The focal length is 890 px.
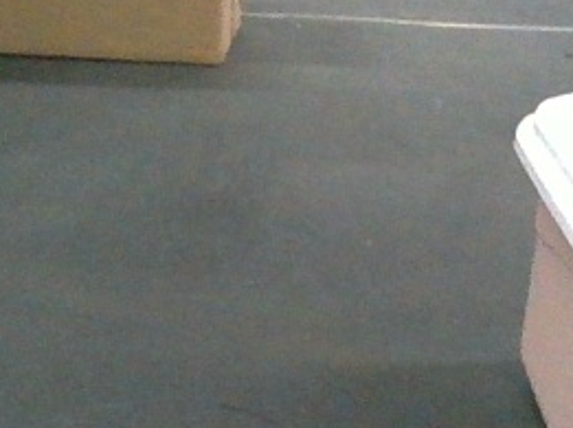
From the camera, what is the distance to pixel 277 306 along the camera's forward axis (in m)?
0.595

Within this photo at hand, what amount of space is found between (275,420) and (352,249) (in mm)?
238

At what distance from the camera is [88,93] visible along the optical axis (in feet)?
3.439

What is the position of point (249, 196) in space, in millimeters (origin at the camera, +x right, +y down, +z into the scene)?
(-34, -14, 776)

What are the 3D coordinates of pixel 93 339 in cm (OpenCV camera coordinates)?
(-12.1, 7.8, 54.3)

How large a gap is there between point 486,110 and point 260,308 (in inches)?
21.92

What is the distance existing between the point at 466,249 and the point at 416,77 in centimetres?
52.7

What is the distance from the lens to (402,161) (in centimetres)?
88.0

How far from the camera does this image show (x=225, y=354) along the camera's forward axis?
0.533 metres

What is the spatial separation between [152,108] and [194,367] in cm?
53.7

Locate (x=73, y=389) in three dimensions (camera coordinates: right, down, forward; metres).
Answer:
(-0.122, 0.099, 0.491)

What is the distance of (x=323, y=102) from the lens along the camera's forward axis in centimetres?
105.5

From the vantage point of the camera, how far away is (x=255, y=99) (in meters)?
1.051

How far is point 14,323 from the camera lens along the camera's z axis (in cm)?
55.6

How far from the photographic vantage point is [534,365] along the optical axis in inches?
18.80

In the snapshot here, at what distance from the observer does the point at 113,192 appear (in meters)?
0.772
